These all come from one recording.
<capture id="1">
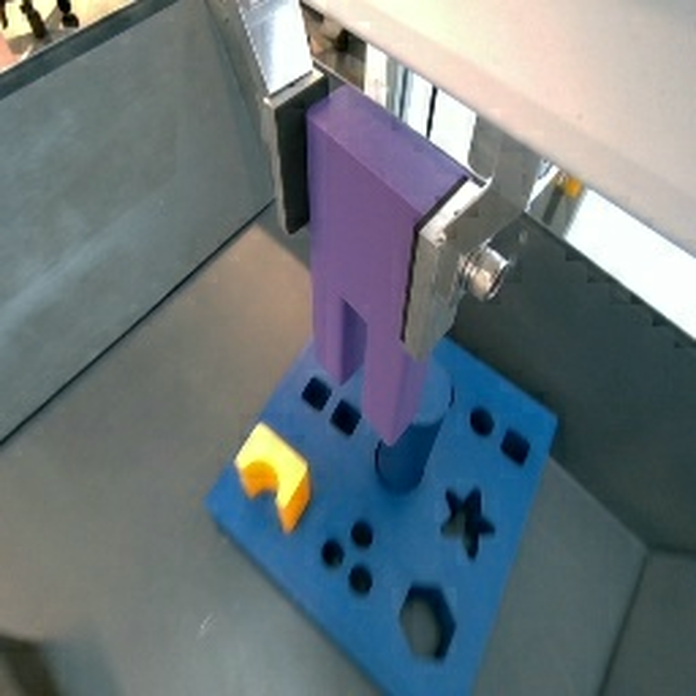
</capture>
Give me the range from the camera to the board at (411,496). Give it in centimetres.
Approximately 35.9 cm.

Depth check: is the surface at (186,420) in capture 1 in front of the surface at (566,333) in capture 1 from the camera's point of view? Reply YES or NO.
NO.

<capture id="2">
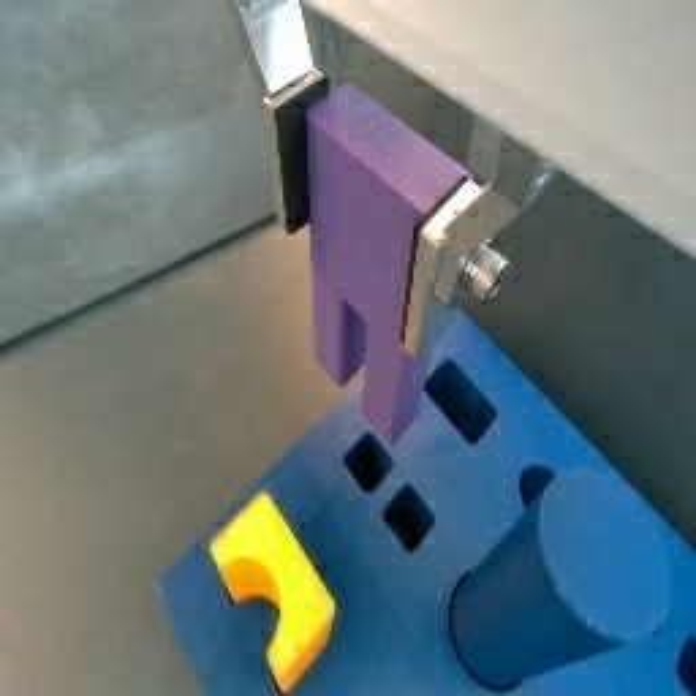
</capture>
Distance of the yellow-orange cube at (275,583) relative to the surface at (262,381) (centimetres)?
Approximately 16.6 cm.

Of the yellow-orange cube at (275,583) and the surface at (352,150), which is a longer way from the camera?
The yellow-orange cube at (275,583).

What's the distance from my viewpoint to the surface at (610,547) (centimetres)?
Approximately 13.2 cm.

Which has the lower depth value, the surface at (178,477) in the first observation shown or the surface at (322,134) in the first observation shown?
The surface at (322,134) in the first observation shown.

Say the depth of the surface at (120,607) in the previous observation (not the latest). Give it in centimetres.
Approximately 36.5 cm.

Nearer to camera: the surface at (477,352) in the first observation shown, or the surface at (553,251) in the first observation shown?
The surface at (553,251) in the first observation shown.

